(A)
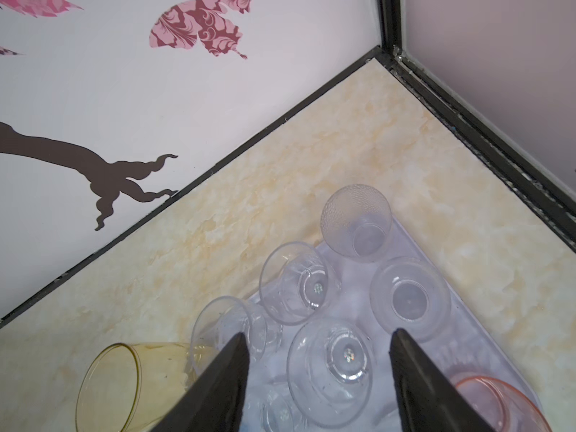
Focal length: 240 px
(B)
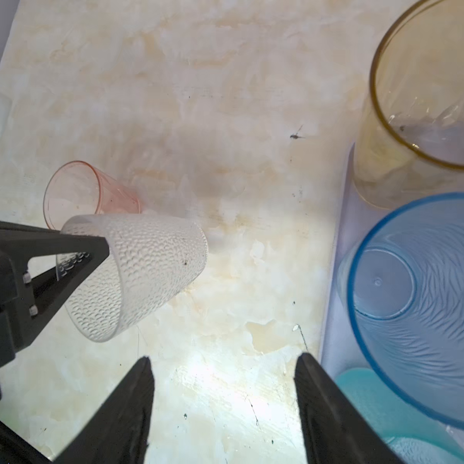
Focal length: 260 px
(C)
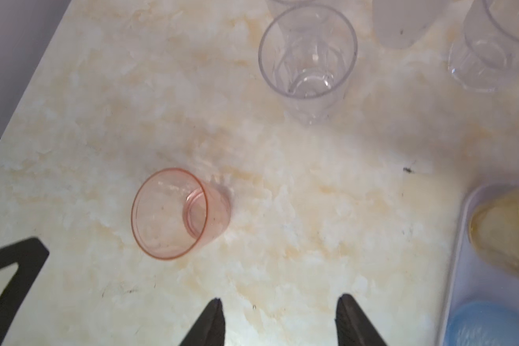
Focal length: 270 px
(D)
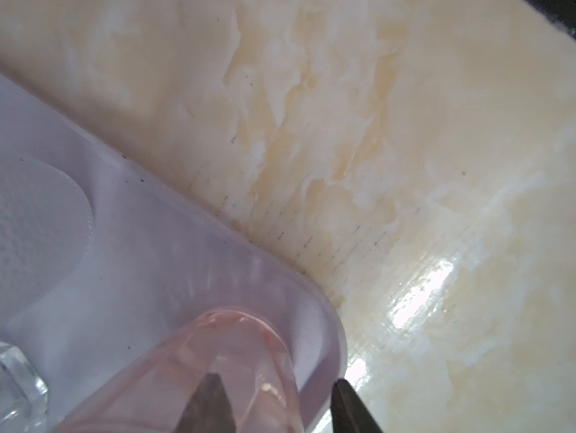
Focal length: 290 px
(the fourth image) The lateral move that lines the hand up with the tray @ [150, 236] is 0.054 m left.
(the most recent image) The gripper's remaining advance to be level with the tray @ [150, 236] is 0.053 m.
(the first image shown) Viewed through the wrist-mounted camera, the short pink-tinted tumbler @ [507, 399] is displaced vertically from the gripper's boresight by 0.179 m down.
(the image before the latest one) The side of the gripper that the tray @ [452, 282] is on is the right.
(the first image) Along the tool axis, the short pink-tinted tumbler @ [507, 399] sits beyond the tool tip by 0.068 m.
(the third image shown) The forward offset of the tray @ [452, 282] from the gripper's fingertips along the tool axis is 0.105 m.
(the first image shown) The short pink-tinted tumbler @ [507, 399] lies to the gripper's right.
